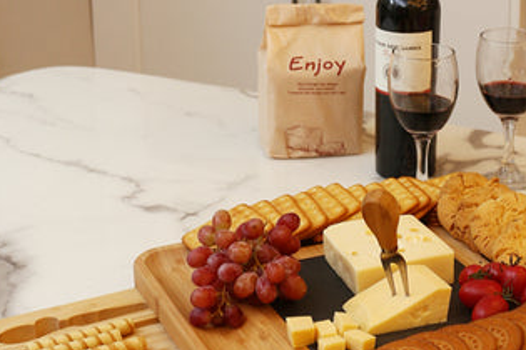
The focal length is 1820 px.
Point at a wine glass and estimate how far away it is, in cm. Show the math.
Position in the image: (510, 87)
Edge pixels: (508, 29), (513, 187)
Size in pixels = sqrt((513 - 508)**2 + (187 - 29)**2) = 158 px
Physical size ~ 17.1 cm
Distance = focal length * physical size / size in pixels = 1820 * 17.1 / 158 = 197.0 cm
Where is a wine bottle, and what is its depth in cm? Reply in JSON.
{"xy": [403, 32], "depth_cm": 193.6}
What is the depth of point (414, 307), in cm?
159.3
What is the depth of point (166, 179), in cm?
207.4
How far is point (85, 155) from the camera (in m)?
2.15
